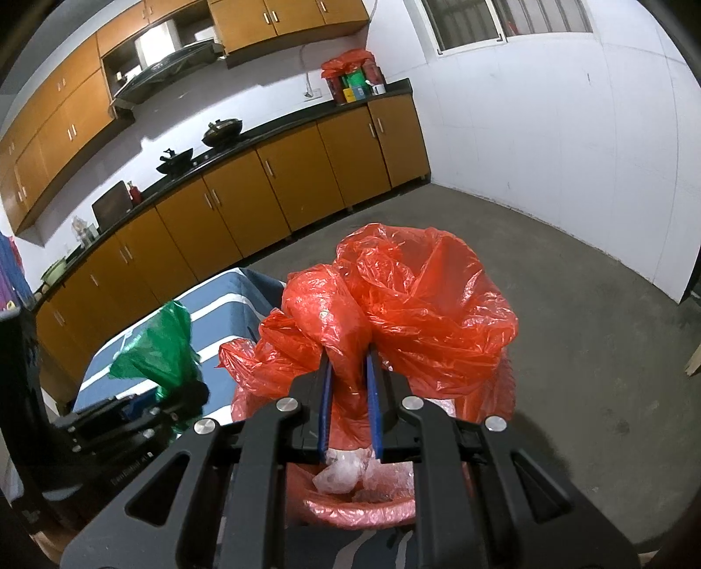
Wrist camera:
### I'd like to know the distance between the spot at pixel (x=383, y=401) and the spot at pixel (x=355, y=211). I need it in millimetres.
The straight-line distance between the spot at pixel (x=383, y=401) and the spot at pixel (x=355, y=211) is 1949 mm.

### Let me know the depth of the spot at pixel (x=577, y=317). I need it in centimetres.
From the lens, the spot at pixel (x=577, y=317) is about 68.6 cm away.

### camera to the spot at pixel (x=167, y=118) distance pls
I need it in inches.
The spot at pixel (x=167, y=118) is at a depth of 58.3 in.

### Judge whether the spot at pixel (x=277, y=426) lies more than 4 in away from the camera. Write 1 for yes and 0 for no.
0

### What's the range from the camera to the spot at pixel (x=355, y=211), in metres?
In this image, the depth of the spot at pixel (x=355, y=211) is roughly 1.941 m.

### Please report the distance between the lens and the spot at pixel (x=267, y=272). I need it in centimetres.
The distance from the camera to the spot at pixel (x=267, y=272) is 160.3 cm.

